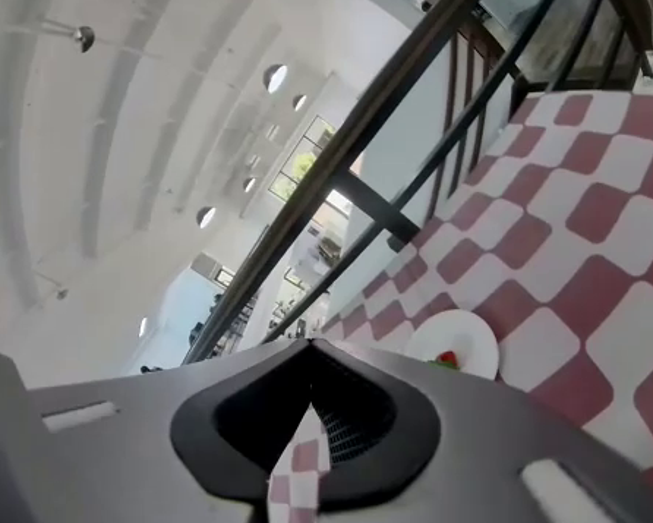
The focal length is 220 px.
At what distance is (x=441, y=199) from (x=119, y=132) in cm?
415.4

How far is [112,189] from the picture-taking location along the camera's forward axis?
8.499 ft

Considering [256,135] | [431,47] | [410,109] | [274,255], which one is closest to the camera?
[431,47]

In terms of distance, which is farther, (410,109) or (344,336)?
(410,109)

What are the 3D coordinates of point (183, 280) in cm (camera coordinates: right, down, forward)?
(-367.2, 58.4, 514.0)

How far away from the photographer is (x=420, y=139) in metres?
1.691

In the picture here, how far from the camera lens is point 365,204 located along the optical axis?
55.1 cm

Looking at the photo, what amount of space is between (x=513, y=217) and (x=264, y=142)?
228.33 inches

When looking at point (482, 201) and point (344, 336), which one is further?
point (344, 336)

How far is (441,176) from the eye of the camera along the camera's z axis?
1662 mm

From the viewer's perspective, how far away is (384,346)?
0.417 meters

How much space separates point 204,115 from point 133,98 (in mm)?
1599

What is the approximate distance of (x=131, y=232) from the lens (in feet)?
12.007

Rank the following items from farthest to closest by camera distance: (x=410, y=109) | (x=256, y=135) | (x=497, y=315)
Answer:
(x=256, y=135), (x=410, y=109), (x=497, y=315)

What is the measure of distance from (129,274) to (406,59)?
17.132 feet

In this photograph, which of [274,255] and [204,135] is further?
[204,135]

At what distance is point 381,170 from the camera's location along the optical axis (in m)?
1.838

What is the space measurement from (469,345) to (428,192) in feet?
5.720

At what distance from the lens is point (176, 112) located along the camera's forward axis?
2.781 metres

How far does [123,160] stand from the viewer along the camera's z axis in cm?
247.2

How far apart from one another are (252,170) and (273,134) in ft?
3.774

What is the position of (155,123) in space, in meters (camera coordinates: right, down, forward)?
(-2.797, -2.172, 2.589)

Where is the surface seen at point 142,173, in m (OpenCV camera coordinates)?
(-3.346, -1.501, 3.062)
